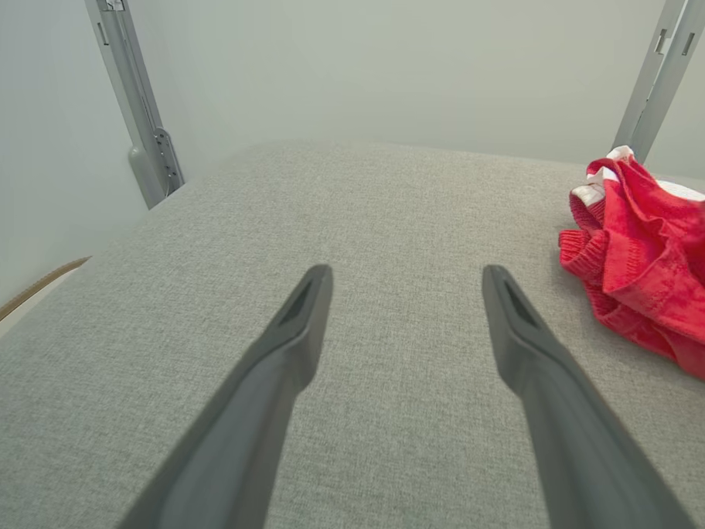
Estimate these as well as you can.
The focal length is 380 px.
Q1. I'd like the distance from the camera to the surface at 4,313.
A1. approximately 56.9 centimetres

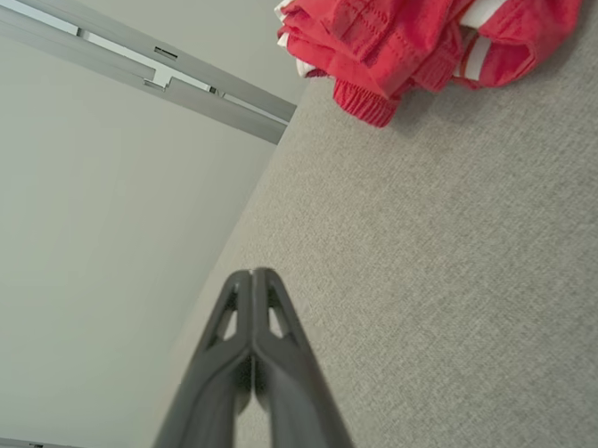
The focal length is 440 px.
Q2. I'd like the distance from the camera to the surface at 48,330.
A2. approximately 87.5 centimetres

